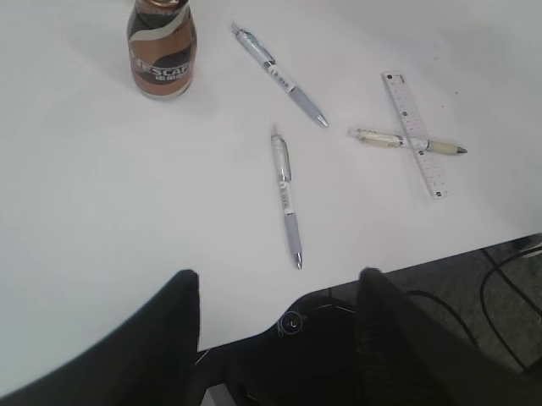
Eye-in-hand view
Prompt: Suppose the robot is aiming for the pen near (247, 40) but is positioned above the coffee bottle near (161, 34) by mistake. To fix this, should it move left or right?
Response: Right

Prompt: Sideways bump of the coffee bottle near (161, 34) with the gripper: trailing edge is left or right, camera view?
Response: Right

